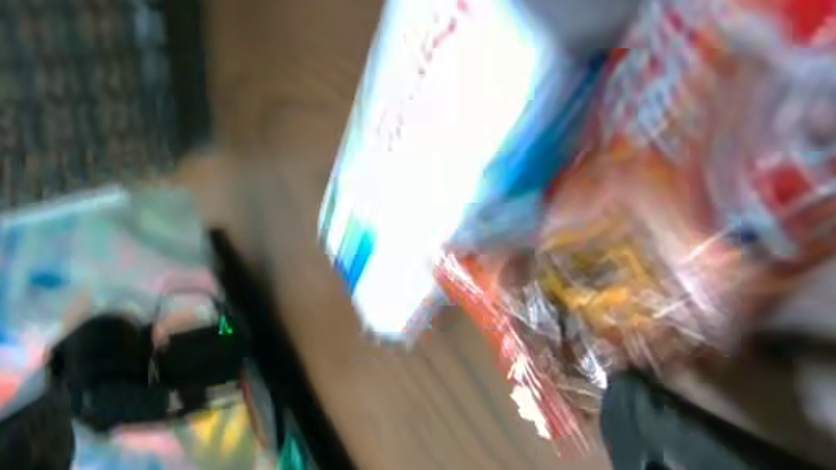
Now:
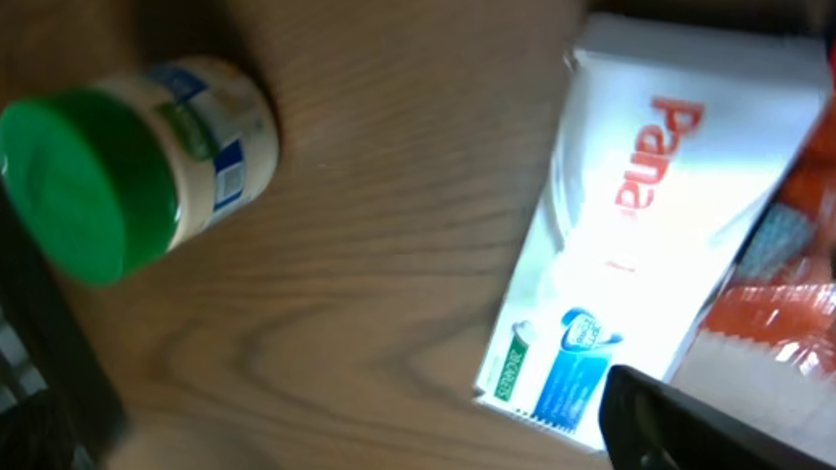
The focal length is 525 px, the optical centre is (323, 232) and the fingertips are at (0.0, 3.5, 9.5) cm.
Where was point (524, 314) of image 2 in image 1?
[340, 170]
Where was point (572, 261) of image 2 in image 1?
[363, 138]
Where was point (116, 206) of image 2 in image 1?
out of view
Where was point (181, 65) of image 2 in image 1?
out of view
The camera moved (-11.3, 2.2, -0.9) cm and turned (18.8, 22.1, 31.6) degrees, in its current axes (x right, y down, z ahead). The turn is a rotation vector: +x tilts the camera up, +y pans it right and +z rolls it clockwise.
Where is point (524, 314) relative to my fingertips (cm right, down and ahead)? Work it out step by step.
Match in image 1: (340, 170)
Lens distortion: small
Without the rotation = (340, 170) rotated by (-18.8, -22.1, -31.6) degrees = (148, 399)
Parallax in x = 148 − 524 = -376 px
Pixels from centre = 148 − 323 = -175 px
Depth = (focal length × move right − pixels from centre × move ahead) / parallax = (525 × (-11.3) − (-175) × (-0.9)) / (-376) = (-5932.5 − 157.5) / (-376) = -6090 / (-376) = 16.2 cm
Right of the camera = (x − centre x) × depth / focal length = (524 − 323) × 16.2 / 525 = 6.2 cm
Down from the camera = (y − centre y) × depth / focal length = (314 − 232) × 16.2 / 525 = 2.5 cm
From the fingertips = (right, down, depth) − fingertips = (6.2, 2.5, 16.2) − (0.0, 3.5, 9.5) = (6.2, -1.0, 6.7) cm
Would closing now pinch that exact spot? no
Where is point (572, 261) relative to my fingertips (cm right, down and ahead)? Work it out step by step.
Match in image 1: (363, 138)
Lens distortion: small
Without the rotation = (363, 138) rotated by (-18.8, -22.1, -31.6) degrees = (154, 355)
Parallax in x = 154 − 572 = -418 px
Pixels from centre = 154 − 323 = -169 px
Depth = (focal length × move right − pixels from centre × move ahead) / parallax = (525 × (-11.3) − (-169) × (-0.9)) / (-418) = (-5932.5 − 152.1) / (-418) = -6084.6 / (-418) = 14.6 cm
Right of the camera = (x − centre x) × depth / focal length = (572 − 323) × 14.6 / 525 = 6.9 cm
Down from the camera = (y − centre y) × depth / focal length = (261 − 232) × 14.6 / 525 = 0.8 cm
From the fingertips = (right, down, depth) − fingertips = (6.9, 0.8, 14.6) − (0.0, 3.5, 9.5) = (6.9, -2.7, 5.1) cm
Would closing now pinch that exact spot? no
